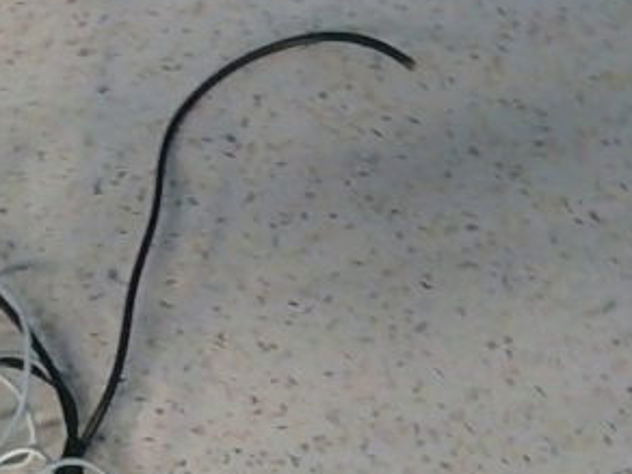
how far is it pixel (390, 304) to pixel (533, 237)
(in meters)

about 0.05 m

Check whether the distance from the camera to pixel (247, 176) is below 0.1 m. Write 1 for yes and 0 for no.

0

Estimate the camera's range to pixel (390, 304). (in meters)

about 0.26 m

